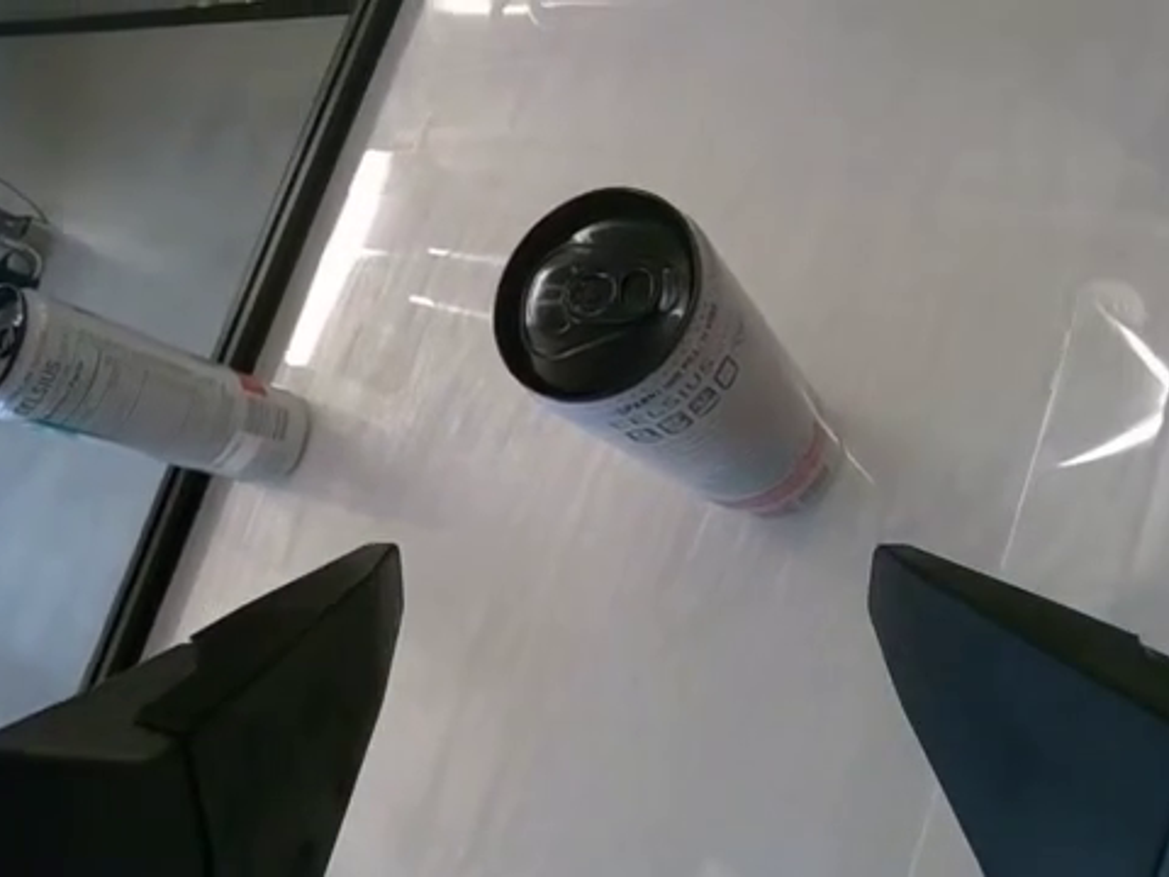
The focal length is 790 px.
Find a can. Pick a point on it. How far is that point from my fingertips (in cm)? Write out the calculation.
Where the fingertips would meet: at (648, 583), depth ≈ 11.0 cm
Can: at (636, 342), depth ≈ 17.9 cm
Ahead = object depth − fingertip depth = 17.9 − 11.0 = 6.9 cm
Right of the fingertips ≈ 0.4 cm
Down from the fingertips ≈ -4.2 cm
Total distance = √(ahead² + right² + down²) = √(6.9² + 0.4² + (-4.2)²) = 8.1 cm
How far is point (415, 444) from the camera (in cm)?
41.1
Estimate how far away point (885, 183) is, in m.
0.323
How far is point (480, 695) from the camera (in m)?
0.356
